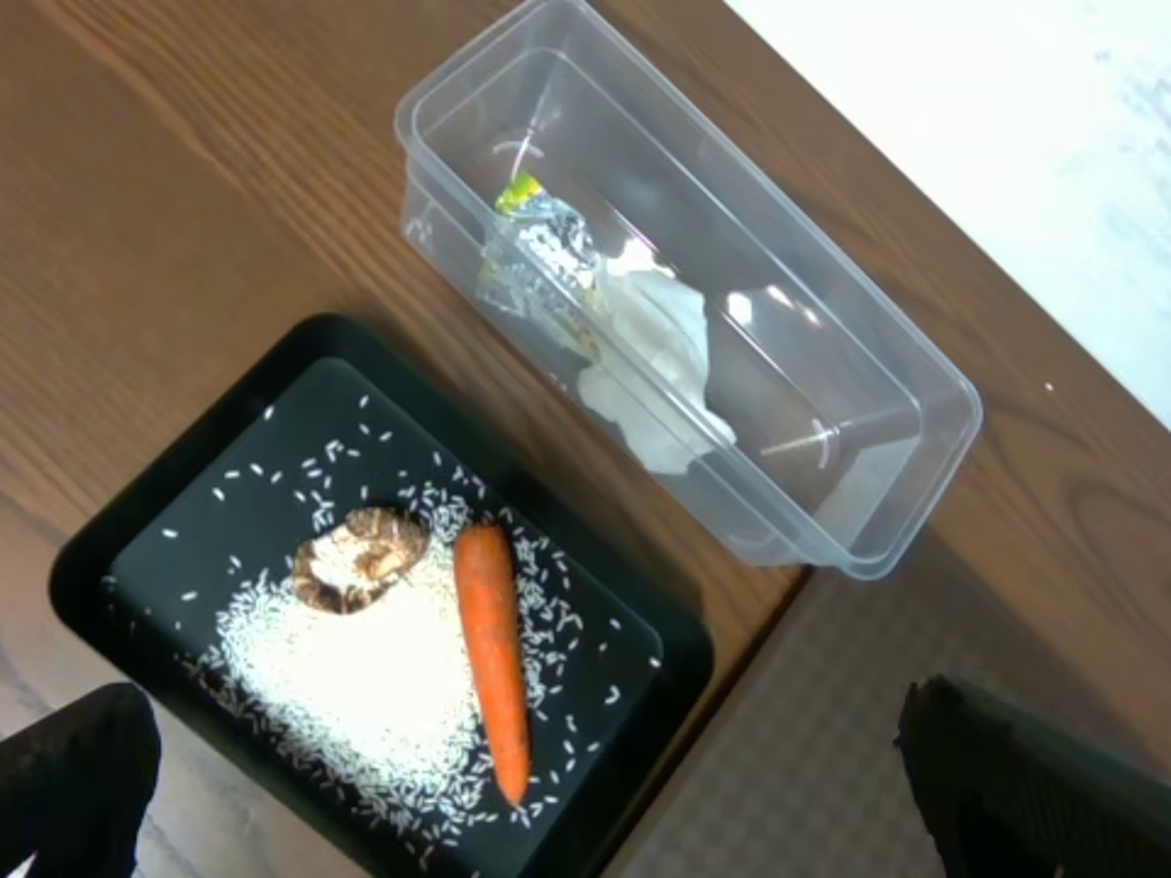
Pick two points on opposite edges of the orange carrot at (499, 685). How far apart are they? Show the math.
True size: about 13.6 cm
Edge pixels: (477, 525), (516, 802)
Size in the image = sqrt((516 - 477)^2 + (802 - 525)^2) = 280 px
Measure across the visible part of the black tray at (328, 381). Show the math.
True size: about 29.1 cm
Edge pixels: (176, 443), (625, 822)
Size in the image = sqrt((625 - 176)^2 + (822 - 443)^2) = 588 px
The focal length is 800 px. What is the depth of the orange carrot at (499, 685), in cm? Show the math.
Distance = focal length * true size / size in the image = 800 * 13.6 / 280 = 38.9 cm
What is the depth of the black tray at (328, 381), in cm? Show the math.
Distance = focal length * true size / size in the image = 800 * 29.1 / 588 = 39.6 cm
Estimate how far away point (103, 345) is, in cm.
39.3
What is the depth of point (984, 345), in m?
0.555
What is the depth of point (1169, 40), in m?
0.418
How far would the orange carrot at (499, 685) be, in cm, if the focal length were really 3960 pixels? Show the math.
Distance = focal length * true size / size in the image = 3960 * 13.6 / 280 = 192.3 cm
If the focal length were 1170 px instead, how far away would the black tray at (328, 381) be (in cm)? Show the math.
Distance = focal length * true size / size in the image = 1170 * 29.1 / 588 = 57.9 cm
